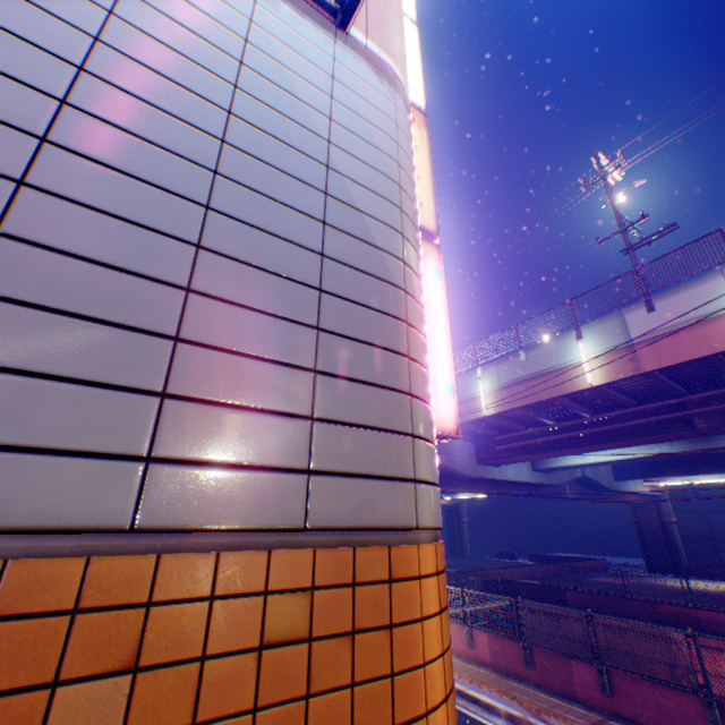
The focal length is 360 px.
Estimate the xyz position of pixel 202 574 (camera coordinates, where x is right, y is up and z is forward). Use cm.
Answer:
(-65, -86, 146)

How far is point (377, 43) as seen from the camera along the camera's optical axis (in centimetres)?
389

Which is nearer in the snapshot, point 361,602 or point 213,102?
point 361,602

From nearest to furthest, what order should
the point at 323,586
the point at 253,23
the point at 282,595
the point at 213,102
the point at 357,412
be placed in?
the point at 282,595 < the point at 323,586 < the point at 357,412 < the point at 213,102 < the point at 253,23

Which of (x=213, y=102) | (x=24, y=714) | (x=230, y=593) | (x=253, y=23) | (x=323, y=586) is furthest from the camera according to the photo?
(x=253, y=23)

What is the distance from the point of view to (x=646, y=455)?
19344mm

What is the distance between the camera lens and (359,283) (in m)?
2.51

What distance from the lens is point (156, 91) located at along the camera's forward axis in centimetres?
212

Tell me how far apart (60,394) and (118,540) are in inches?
23.8

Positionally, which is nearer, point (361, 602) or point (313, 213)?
point (361, 602)

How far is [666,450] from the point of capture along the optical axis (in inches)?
730

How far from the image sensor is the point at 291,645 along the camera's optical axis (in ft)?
5.09

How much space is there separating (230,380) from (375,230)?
5.51 ft

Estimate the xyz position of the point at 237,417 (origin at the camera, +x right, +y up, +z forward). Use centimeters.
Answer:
(-60, -26, 175)

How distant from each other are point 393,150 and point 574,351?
14037 millimetres

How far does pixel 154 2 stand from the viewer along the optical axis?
2.34 metres

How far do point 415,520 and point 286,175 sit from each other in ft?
7.82

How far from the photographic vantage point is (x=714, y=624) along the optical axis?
614 inches

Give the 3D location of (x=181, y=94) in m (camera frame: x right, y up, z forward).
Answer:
(-1.10, 1.64, 2.21)

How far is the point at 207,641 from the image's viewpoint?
140cm

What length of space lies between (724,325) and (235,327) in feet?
48.4

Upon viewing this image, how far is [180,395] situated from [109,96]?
5.55 ft

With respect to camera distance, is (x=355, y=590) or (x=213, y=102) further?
(x=213, y=102)
